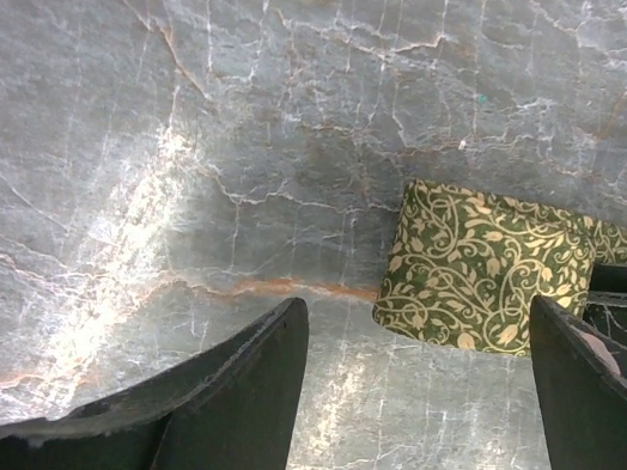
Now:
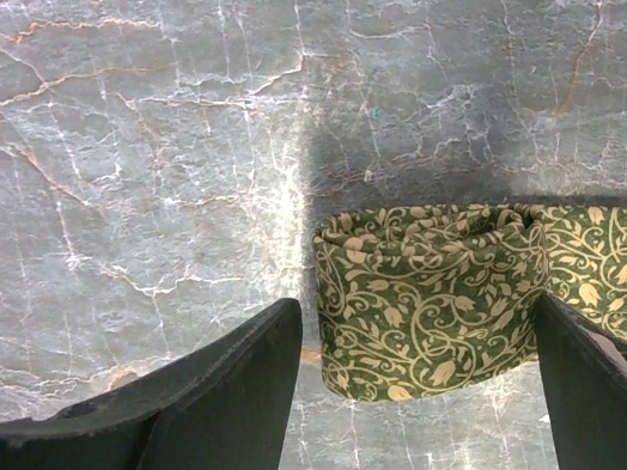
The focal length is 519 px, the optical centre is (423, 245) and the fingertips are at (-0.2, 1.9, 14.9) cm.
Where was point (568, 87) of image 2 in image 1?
[607, 123]
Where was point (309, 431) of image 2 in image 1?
[344, 374]
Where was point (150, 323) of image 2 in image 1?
[223, 231]
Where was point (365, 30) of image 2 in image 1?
[489, 35]
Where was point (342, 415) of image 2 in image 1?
[380, 361]
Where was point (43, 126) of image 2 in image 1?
[194, 13]
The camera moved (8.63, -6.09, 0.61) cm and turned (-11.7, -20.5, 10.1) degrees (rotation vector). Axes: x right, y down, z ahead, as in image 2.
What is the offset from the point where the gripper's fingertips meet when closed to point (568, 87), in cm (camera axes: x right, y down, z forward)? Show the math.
Same point in image 1: (607, 123)
Lens distortion: small
Without the rotation = (607, 123) rotated by (11.7, 20.5, -10.1) degrees = (844, -104)
Shift in x = 844 - 568 = 276 px
Pixels from centre = 844 - 423 = 421 px
Depth = (focal length · move right - pixels from centre · move ahead) / shift = (519 · 8.63 - 421 · 0.61) / 276 = (4478.97 - 256.81) / 276 = 4222.16 / 276 = 15.3 cm
Right of the camera = (x - centre x) · depth / focal length = (568 - 423) · 15.3 / 519 = 4.3 cm
Down from the camera = (y - centre y) · depth / focal length = (87 - 245) · 15.3 / 519 = -4.7 cm
Offset = (right, down, depth) - fingertips = (4.3, -4.7, 15.3) - (-0.2, 1.9, 14.9) = (4.5, -6.6, 0.4) cm
Between the fingers? no
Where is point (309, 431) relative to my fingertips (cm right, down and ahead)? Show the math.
Same point in image 1: (344, 374)
Lens distortion: small
Without the rotation = (344, 374) rotated by (11.7, 20.5, -10.1) degrees = (546, 261)
Shift in x = 546 - 309 = 237 px
Pixels from centre = 546 - 423 = 123 px
Depth = (focal length · move right - pixels from centre · move ahead) / shift = (519 · 8.63 - 123 · 0.61) / 237 = (4478.97 - 75.03) / 237 = 4403.94 / 237 = 18.6 cm
Right of the camera = (x - centre x) · depth / focal length = (309 - 423) · 18.6 / 519 = -4.1 cm
Down from the camera = (y - centre y) · depth / focal length = (431 - 245) · 18.6 / 519 = 6.7 cm
Offset = (right, down, depth) - fingertips = (-4.1, 6.7, 18.6) - (-0.2, 1.9, 14.9) = (-3.9, 4.8, 3.7) cm
Between the fingers? no
